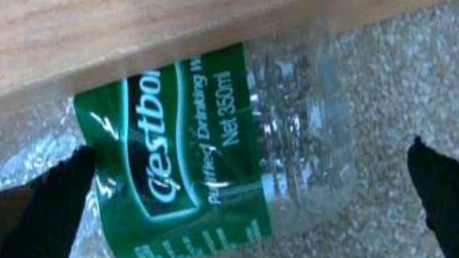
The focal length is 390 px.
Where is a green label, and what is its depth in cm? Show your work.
Position in the image: (171, 130)
Edges: (97, 181), (257, 144)
Span in the image = sqrt((257 - 97)^2 + (181 - 144)^2) = 164 px
Actual span ≈ 5.1 cm
Distance = focal length * actual span / span in the image = 390 * 5.1 / 164 = 12.1 cm
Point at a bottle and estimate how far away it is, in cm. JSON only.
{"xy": [223, 146], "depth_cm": 11.4}
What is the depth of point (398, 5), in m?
0.162
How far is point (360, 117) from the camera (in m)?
0.170
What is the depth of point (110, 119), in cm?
11.8
